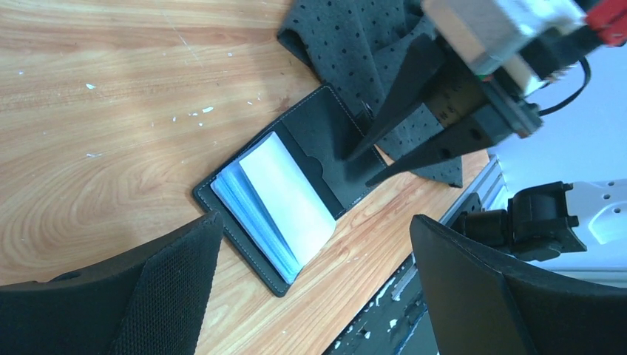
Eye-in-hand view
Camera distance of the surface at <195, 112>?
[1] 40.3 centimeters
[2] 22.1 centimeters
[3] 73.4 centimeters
[2]
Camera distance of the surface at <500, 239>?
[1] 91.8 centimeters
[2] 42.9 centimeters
[2]
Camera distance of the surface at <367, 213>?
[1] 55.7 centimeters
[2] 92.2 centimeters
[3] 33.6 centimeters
[3]
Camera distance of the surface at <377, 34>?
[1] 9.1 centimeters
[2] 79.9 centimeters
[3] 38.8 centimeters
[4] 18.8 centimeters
[3]
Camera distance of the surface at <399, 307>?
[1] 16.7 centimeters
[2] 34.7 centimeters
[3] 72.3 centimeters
[2]
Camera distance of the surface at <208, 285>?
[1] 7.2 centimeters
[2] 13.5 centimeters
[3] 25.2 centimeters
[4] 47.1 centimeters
[2]
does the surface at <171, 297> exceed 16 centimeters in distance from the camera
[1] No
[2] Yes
[1]
